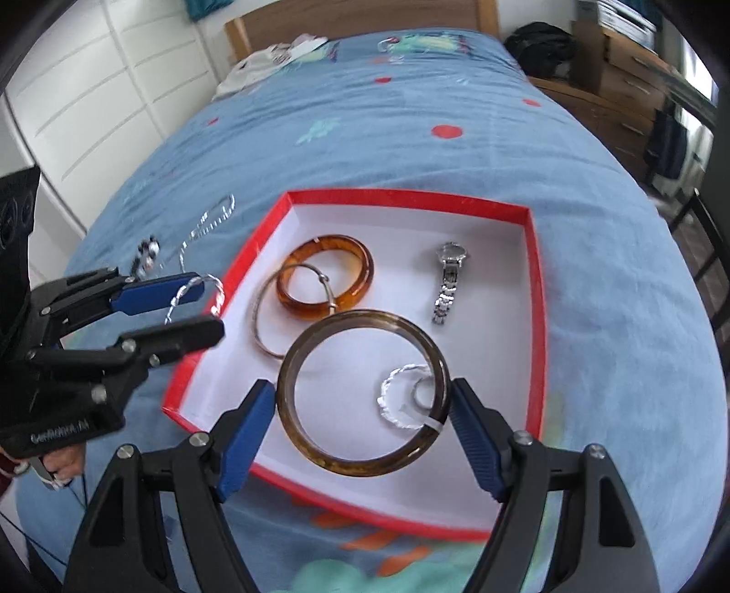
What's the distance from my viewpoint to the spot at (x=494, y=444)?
roughly 0.07 meters
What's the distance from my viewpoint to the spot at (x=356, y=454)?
roughly 0.14 meters
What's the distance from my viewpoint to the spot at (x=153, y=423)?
roughly 0.17 meters
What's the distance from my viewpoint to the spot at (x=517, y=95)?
roughly 0.41 meters
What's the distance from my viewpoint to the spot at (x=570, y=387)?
roughly 0.13 meters
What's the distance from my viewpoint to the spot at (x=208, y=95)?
roughly 1.28 meters
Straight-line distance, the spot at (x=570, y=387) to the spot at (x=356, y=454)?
roughly 0.13 meters
